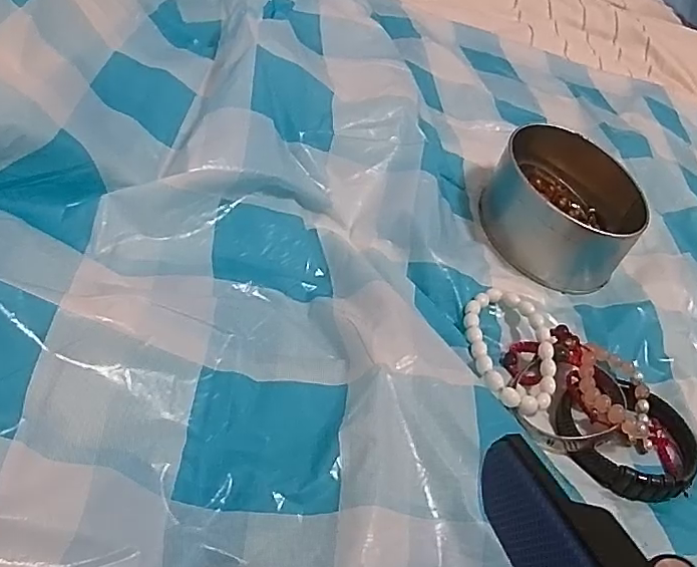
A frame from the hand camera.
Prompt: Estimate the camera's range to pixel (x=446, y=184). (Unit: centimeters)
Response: I'd say 38.1cm.

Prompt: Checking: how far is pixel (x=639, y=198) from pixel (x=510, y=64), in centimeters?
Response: I'd say 27.3cm.

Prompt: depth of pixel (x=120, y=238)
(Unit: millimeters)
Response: The depth is 261mm.

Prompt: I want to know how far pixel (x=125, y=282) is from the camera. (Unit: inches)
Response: The camera is 9.5in from pixel (x=125, y=282).

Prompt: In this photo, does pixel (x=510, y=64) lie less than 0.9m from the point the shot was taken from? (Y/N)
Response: Y

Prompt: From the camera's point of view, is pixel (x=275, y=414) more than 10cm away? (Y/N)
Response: Y

